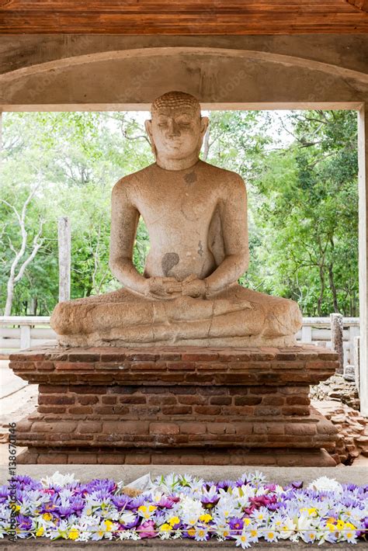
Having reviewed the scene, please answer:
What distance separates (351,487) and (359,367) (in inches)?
159

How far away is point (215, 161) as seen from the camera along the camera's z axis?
1280 cm

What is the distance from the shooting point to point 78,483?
2.62 metres

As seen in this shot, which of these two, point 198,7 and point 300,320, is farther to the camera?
point 198,7

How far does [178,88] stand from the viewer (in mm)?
6258

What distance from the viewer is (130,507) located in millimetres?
2318

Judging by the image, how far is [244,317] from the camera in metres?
4.07

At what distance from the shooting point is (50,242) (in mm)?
15688

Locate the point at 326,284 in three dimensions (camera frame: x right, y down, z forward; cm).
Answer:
(343, 21, 1381)

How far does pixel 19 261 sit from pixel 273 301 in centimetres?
1305

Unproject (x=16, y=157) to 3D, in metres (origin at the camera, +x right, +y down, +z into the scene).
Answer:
(-4.54, -3.19, 15.58)

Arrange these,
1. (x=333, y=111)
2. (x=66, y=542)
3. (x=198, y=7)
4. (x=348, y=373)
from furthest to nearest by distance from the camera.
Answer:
(x=333, y=111)
(x=348, y=373)
(x=198, y=7)
(x=66, y=542)

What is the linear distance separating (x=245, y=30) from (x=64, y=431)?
173 inches

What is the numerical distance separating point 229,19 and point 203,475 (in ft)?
15.0

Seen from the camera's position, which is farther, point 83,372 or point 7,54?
point 7,54

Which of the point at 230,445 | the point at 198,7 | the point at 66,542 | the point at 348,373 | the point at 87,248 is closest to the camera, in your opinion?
the point at 66,542

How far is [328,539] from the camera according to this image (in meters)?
2.12

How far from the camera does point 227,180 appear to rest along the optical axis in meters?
4.64

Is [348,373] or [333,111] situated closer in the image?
[348,373]

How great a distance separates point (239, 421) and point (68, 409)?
115 cm

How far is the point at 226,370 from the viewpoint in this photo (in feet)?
12.2

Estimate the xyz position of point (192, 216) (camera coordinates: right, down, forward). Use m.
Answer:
(0.07, -0.47, 4.54)

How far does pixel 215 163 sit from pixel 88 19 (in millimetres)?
7207
